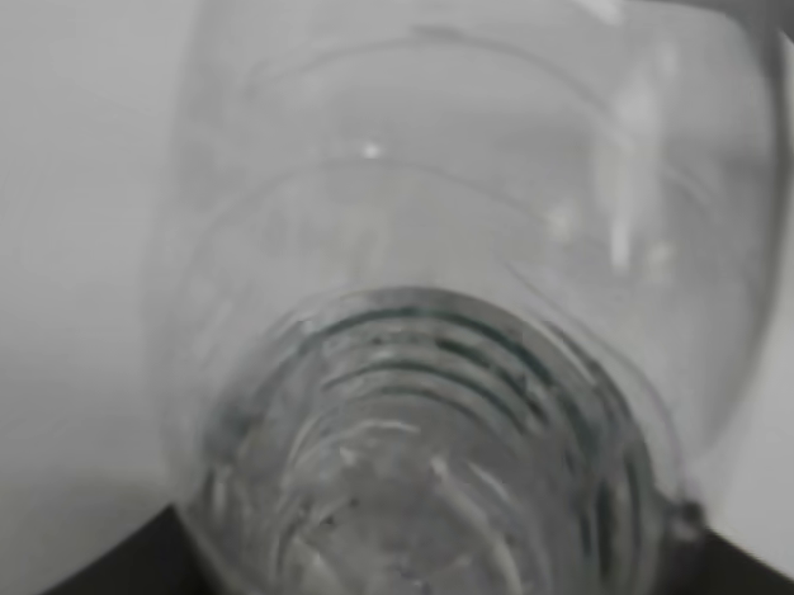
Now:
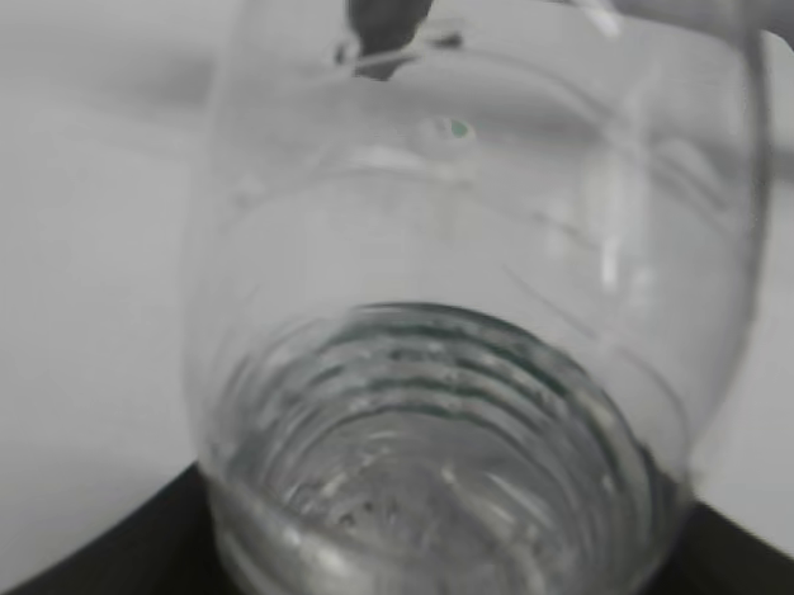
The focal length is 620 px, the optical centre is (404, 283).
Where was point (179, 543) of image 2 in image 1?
on the gripper
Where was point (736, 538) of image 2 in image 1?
on the gripper
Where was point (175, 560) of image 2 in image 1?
on the gripper
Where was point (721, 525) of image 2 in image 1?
on the gripper
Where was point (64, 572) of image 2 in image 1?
on the gripper
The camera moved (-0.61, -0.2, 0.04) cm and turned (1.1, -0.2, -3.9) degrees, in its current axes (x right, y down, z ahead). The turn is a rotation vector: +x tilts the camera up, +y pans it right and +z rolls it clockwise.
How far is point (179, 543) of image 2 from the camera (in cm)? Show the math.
In image 1: it moves with the camera, so can't triangulate
Depth ≈ 7.8 cm
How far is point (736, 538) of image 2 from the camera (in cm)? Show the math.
In image 1: it moves with the camera, so can't triangulate
Depth ≈ 7.9 cm
